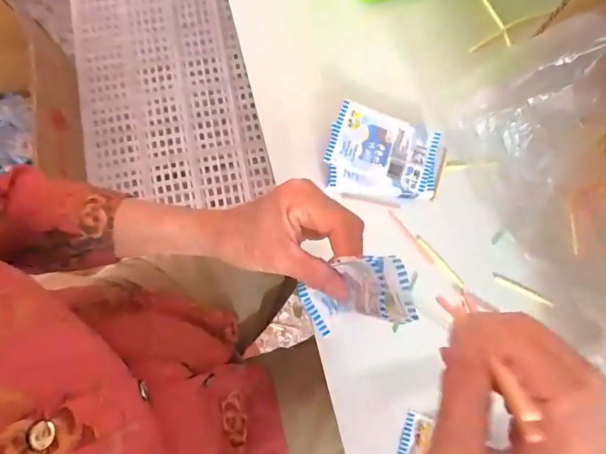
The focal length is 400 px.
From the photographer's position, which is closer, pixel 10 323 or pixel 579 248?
pixel 10 323

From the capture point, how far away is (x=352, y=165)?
1.314 ft

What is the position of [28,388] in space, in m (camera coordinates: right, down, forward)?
(-0.155, 0.091, 0.231)

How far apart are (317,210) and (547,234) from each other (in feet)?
0.851

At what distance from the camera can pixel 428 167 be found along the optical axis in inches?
15.79

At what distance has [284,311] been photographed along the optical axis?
3.391 feet

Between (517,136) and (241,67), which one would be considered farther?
(241,67)

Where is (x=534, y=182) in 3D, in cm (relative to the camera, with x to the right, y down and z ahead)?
(23.0, -4.5, 39.5)

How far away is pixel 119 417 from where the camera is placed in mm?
260

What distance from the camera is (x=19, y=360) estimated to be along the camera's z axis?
0.234 m

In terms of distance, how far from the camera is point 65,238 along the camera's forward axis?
322mm

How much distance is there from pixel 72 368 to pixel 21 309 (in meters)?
0.047

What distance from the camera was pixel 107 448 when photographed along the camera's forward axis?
244mm

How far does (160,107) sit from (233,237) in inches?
24.11

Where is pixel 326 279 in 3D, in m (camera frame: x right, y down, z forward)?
(0.017, 0.037, 0.281)

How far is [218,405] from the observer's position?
1.304 ft

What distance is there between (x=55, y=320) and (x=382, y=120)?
328mm

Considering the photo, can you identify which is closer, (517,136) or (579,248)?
(517,136)

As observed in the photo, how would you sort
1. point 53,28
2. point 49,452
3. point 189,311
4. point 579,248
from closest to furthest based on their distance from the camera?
point 49,452 → point 579,248 → point 189,311 → point 53,28

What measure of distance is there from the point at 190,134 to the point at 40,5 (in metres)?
0.767

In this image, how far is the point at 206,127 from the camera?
0.787 m

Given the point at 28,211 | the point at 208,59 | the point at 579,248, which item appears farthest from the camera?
the point at 208,59

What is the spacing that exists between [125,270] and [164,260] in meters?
0.050
